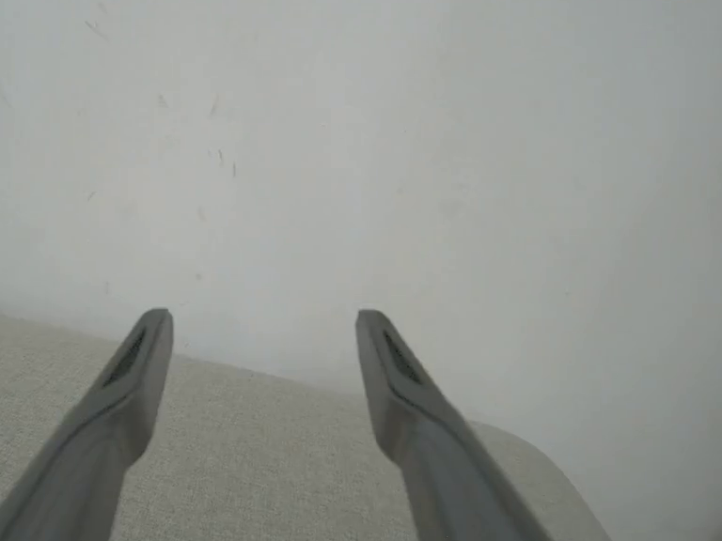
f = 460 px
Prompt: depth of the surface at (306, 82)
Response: approx. 55.7 cm

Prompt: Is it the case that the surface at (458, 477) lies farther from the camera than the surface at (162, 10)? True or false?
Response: false

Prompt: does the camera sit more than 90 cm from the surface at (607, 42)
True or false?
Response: false

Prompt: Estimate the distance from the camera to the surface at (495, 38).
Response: approx. 56.6 cm

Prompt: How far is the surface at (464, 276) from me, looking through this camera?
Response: approx. 63.8 cm

